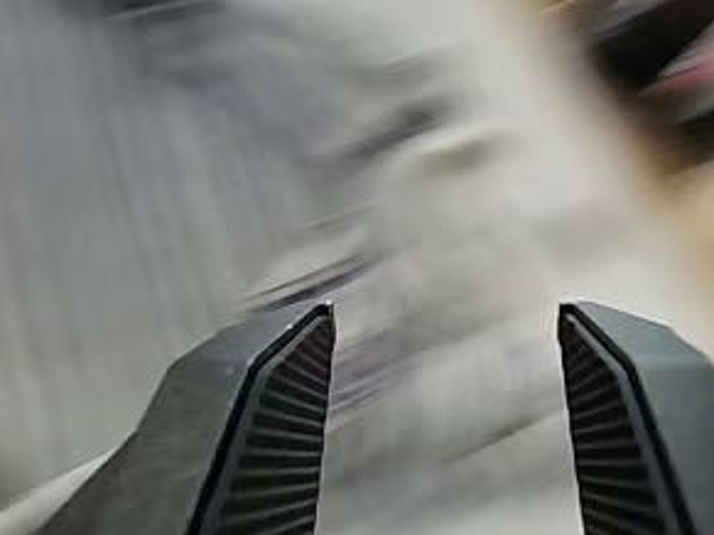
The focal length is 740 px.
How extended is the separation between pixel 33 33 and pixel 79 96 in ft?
0.082

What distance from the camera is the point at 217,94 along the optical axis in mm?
278

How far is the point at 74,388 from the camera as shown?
0.183 m

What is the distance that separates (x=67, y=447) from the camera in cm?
17.4

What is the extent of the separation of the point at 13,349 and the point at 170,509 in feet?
0.431

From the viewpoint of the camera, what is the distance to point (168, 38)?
0.918ft

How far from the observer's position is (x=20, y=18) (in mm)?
243

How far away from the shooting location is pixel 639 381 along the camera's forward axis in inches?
2.71

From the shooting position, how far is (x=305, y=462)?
8.6 centimetres

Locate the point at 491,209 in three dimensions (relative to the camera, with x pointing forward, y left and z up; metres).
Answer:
(0.358, -0.066, 0.028)

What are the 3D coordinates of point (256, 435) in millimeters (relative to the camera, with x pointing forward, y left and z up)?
(71, 9, -16)

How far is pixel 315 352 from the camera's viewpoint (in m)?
0.091

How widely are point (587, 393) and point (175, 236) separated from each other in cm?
17.0

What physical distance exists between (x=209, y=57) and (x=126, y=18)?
3.0cm

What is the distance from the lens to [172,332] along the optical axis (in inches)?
8.19

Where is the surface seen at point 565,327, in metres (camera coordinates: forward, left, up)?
(0.088, -0.025, -0.007)
